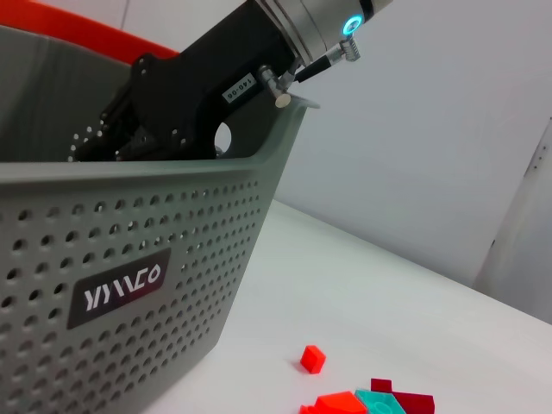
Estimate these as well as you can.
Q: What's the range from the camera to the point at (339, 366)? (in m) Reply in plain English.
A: The point at (339, 366) lies at roughly 0.433 m from the camera.
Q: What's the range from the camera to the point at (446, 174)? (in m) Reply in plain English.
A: The point at (446, 174) lies at roughly 0.816 m from the camera.
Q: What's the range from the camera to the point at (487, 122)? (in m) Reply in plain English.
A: The point at (487, 122) lies at roughly 0.788 m from the camera.
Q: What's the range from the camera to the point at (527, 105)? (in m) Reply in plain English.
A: The point at (527, 105) lies at roughly 0.769 m from the camera.
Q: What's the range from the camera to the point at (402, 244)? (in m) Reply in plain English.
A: The point at (402, 244) lies at roughly 0.853 m from the camera.
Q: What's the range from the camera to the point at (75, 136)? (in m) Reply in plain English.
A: The point at (75, 136) lies at roughly 0.450 m from the camera.
